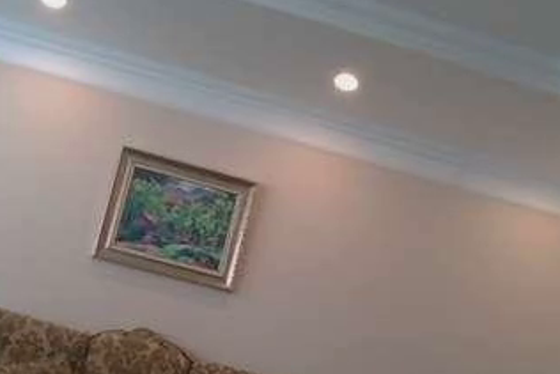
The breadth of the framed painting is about 765 millimeters.
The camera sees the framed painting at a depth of 3912 millimeters.
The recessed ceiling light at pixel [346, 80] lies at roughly 3612 millimeters from the camera.
